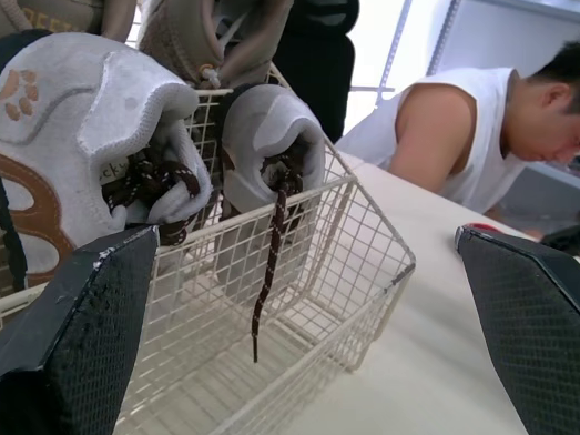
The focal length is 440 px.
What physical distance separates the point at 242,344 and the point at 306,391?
6.0 centimetres

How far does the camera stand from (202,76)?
249 millimetres

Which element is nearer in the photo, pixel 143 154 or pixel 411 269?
pixel 143 154

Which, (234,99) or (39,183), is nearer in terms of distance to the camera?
(39,183)

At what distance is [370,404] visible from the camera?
329 millimetres

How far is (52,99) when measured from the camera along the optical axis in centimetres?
13.1

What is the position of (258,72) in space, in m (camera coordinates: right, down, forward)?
(-0.020, -0.094, 0.280)

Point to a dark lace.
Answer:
[270, 264]

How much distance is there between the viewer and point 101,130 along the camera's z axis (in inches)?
5.19

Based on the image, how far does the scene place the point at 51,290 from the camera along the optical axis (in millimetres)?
65

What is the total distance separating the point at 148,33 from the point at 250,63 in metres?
0.06

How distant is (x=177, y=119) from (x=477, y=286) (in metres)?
0.11

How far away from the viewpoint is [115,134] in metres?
0.13

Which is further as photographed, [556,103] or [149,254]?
[556,103]

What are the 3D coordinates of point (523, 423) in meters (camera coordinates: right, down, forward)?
(0.042, 0.037, 0.080)

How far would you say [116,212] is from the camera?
0.15 m

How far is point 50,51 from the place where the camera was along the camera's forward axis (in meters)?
0.14

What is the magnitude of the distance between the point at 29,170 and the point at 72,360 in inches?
4.01
